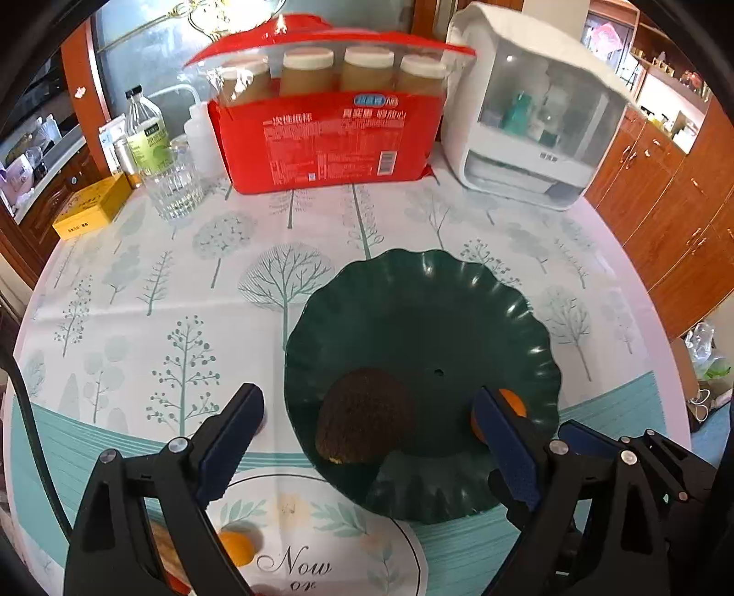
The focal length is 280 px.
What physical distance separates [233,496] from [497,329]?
275mm

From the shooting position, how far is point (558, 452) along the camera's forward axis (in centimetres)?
6.2

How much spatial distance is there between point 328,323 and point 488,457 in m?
0.175

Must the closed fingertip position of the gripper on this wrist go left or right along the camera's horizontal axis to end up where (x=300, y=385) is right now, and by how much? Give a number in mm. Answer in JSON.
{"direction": "left", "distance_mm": 48}

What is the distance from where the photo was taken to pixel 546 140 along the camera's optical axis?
0.281 metres

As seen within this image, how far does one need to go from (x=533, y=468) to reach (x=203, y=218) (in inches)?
16.03

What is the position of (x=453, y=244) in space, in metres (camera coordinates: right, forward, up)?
(0.105, 0.318, 0.079)

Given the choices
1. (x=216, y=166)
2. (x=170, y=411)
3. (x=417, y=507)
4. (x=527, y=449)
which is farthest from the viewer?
(x=216, y=166)

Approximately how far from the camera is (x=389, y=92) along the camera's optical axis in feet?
0.789

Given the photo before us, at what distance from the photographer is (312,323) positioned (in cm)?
22.9

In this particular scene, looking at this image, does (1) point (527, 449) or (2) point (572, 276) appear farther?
(2) point (572, 276)

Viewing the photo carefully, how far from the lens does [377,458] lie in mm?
166

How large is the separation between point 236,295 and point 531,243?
0.374m

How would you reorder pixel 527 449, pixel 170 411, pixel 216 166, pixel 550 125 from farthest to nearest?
pixel 216 166
pixel 550 125
pixel 170 411
pixel 527 449

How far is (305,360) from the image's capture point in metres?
0.214

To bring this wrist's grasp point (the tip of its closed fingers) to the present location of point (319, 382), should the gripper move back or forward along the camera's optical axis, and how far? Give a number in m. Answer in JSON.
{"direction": "forward", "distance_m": 0.079}

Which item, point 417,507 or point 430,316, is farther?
point 430,316

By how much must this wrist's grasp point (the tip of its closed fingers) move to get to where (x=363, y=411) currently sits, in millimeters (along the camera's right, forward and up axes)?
(-1, 32, -26)

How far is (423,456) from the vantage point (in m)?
0.194

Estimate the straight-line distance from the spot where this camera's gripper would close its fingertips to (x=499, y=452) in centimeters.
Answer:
7.0

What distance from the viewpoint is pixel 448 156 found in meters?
0.388

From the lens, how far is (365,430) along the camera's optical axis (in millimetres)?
160

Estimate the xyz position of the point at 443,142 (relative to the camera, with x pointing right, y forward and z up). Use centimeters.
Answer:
(13.0, 39.6, 27.9)

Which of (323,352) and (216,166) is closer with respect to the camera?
(323,352)

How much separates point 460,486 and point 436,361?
10.8cm

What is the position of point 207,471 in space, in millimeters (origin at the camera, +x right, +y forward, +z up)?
(-45, 62, -46)

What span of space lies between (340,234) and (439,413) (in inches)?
8.53
